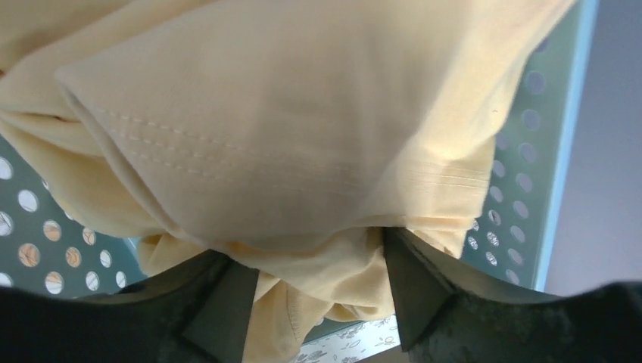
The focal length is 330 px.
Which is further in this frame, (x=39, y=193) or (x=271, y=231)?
(x=39, y=193)

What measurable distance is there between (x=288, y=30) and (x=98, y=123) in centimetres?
5.7

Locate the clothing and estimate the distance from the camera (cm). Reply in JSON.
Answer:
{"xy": [288, 129], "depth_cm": 9.2}

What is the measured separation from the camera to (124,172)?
0.10 metres

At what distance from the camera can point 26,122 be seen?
101mm

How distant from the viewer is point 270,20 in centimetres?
8.3

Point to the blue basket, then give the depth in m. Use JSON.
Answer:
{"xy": [529, 151], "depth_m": 0.135}

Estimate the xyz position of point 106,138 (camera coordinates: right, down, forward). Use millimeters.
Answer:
(-62, -13, 92)

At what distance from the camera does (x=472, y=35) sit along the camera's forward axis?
0.305 feet

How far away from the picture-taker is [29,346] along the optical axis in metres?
0.04

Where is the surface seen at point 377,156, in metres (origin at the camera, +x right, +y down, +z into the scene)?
(0.016, -0.009, 0.100)

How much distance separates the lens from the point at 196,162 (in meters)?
0.09

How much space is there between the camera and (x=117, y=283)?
0.16m

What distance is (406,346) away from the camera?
10.6 cm

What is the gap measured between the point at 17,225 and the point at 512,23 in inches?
7.15

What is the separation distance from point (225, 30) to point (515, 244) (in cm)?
15.7

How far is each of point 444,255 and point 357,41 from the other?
6.6 centimetres

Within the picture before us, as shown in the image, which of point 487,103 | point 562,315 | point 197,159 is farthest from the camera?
point 487,103

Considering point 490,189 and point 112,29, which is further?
point 490,189
